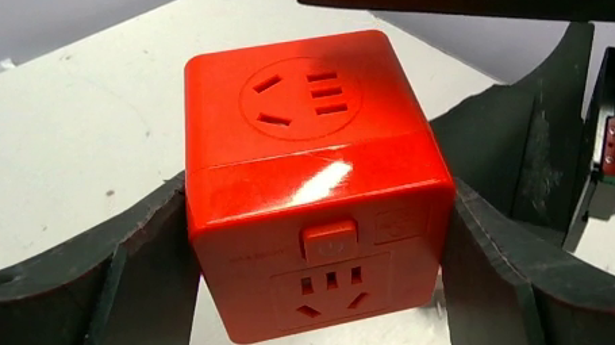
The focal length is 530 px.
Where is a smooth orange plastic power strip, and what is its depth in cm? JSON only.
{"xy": [321, 187], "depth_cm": 11.4}
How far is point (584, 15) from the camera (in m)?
0.105
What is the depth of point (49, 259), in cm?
8.7
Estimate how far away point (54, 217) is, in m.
0.433
